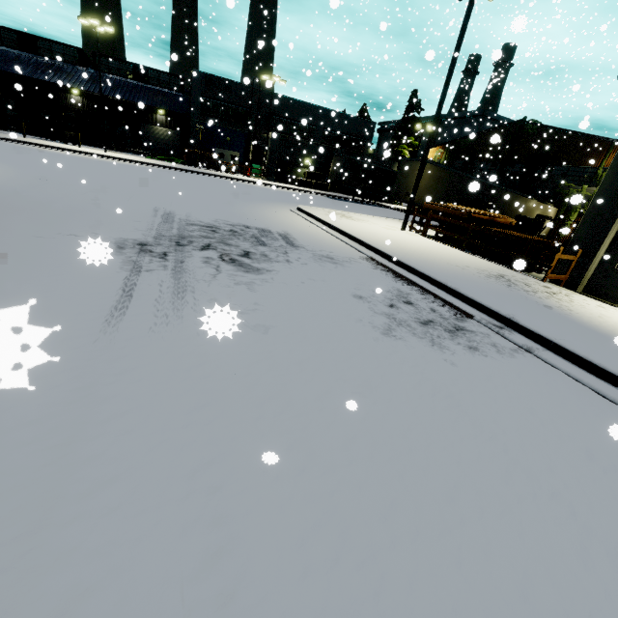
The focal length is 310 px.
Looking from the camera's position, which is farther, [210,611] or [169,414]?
[169,414]

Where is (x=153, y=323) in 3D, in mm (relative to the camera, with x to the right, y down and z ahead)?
(-2027, 195, 4016)

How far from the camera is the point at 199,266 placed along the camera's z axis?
20.9ft

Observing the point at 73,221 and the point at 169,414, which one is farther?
the point at 73,221

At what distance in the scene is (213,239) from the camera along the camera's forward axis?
8.46m

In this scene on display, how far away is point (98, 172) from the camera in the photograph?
17.2 metres

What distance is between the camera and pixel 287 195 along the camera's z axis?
25906 millimetres

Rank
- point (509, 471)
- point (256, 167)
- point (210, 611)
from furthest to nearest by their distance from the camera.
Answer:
point (256, 167)
point (509, 471)
point (210, 611)

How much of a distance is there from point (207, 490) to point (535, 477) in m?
2.89

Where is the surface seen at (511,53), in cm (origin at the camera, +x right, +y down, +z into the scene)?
(3515, -4438, 5369)

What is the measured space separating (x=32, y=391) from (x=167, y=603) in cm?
215

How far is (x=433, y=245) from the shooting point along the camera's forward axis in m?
13.2

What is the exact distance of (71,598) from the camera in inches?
61.6

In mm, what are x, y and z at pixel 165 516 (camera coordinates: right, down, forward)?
(-917, 1325, 1977)

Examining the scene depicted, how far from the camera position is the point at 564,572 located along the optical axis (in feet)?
6.96

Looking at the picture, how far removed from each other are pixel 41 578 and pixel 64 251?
573 cm

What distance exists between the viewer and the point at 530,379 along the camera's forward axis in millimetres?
4508

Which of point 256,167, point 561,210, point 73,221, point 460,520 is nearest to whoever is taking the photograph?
point 460,520

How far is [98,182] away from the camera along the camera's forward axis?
13750 millimetres

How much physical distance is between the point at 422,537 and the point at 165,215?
10770 mm

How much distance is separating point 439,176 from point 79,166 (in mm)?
22429

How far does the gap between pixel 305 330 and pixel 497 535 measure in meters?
3.05
